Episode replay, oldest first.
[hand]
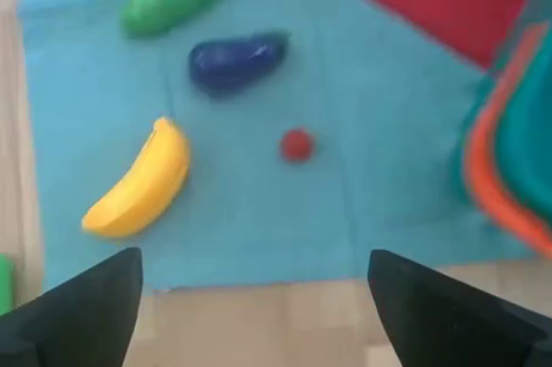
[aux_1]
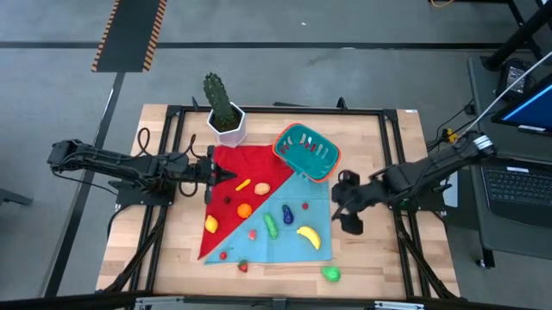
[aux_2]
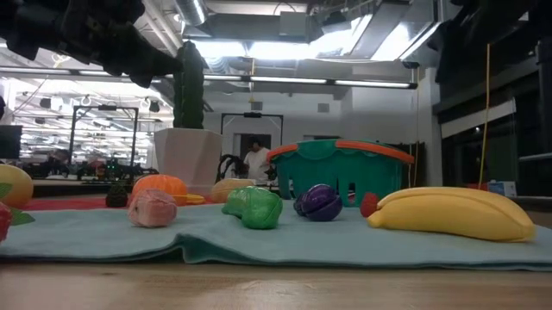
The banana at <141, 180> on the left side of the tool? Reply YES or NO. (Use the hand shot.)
YES
